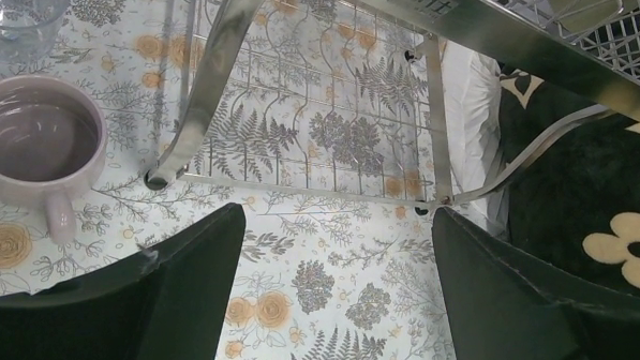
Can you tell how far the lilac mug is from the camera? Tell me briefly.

Maybe 0.388 metres.

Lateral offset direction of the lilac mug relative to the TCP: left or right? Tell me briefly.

From what I can see, left.

